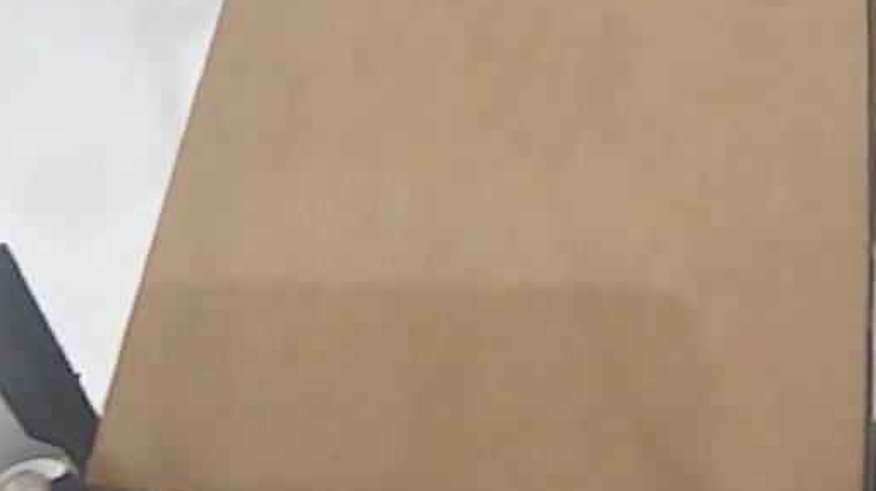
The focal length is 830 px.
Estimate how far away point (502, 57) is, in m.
0.10
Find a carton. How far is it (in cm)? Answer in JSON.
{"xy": [511, 237], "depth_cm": 9.4}
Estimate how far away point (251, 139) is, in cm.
9.8
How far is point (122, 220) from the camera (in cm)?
17.6
